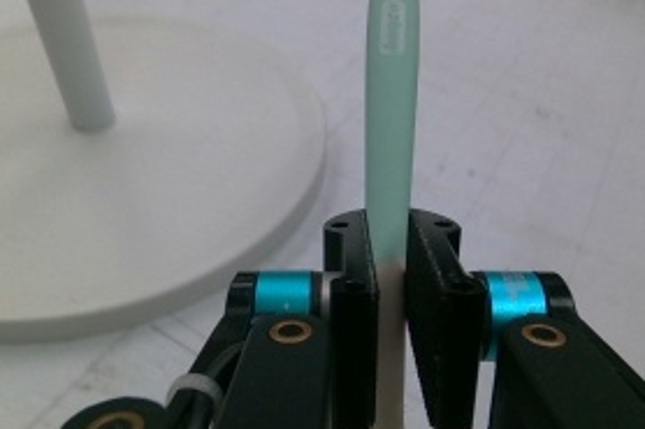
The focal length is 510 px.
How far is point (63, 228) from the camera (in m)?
0.182
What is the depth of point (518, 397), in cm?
6.5
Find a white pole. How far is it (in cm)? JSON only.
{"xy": [73, 61], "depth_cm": 19.8}
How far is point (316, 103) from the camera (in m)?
0.248
